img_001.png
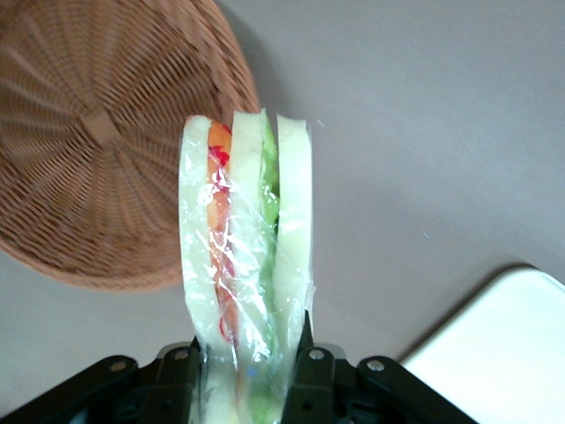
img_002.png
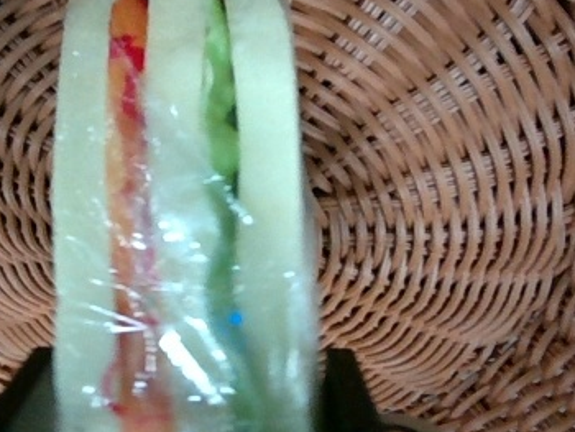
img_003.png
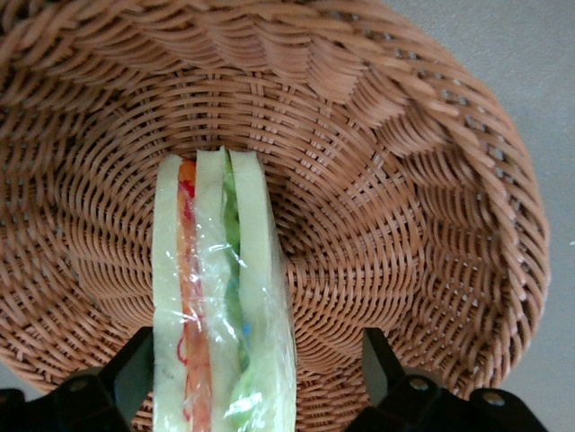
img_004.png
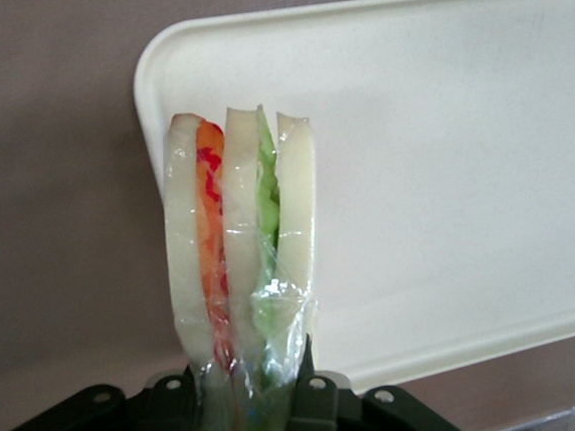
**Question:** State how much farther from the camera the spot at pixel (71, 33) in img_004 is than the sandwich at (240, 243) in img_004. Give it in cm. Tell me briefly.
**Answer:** 7.3 centimetres behind.

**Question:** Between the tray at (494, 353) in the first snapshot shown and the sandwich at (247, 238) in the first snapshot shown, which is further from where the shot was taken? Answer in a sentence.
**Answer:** The tray is farther.

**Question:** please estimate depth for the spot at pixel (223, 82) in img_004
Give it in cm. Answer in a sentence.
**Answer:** The camera is 20.6 centimetres from the spot at pixel (223, 82) in img_004.

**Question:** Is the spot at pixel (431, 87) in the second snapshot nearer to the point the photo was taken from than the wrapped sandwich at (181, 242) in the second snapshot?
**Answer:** no

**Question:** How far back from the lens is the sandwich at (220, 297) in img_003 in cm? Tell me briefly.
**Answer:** Roughly 13.9 centimetres from the viewpoint.

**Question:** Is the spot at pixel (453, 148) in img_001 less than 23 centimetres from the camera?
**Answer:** no

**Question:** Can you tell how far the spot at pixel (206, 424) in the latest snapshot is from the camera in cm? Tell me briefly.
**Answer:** 11.8 centimetres.

